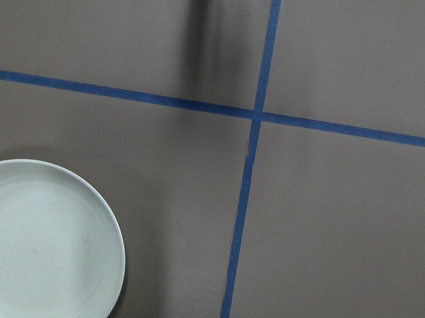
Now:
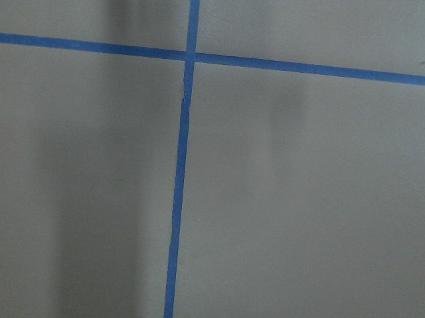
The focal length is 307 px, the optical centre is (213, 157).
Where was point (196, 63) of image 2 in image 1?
[262, 122]
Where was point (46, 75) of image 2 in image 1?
[117, 126]
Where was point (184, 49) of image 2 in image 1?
[252, 108]
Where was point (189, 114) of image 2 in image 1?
[252, 171]
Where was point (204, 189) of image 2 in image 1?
[261, 246]
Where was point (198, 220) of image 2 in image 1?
[252, 276]
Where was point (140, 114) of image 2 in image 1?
[204, 168]
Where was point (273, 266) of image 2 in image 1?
out of view
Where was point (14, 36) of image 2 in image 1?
[89, 85]
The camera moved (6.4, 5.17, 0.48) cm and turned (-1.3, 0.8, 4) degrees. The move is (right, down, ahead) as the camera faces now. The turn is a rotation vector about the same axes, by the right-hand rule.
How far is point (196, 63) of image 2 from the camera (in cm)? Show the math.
Match in image 1: (262, 122)
Lens distortion: small
Corrected for the turn = (262, 122) rotated by (1.3, -0.8, -4) degrees = (255, 112)
Shift in x = 255 - 196 = 59 px
Pixels from centre = 255 - 213 = 42 px
Depth = (focal length * move right - pixels from centre * move ahead) / shift = (307 * 6.4 - 42 * 0.48) / 59 = (1964.8 - 20.16) / 59 = 1944.64 / 59 = 33.0 cm
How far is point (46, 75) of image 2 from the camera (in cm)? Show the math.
Match in image 1: (117, 126)
Lens distortion: small
Corrected for the turn = (117, 126) rotated by (1.3, -0.8, -4) degrees = (110, 126)
Shift in x = 110 - 46 = 64 px
Pixels from centre = 110 - 213 = -103 px
Depth = (focal length * move right - pixels from centre * move ahead) / shift = (307 * 6.4 - (-103) * 0.48) / 64 = (1964.8 - (-49.44)) / 64 = 2014.24 / 64 = 31.5 cm
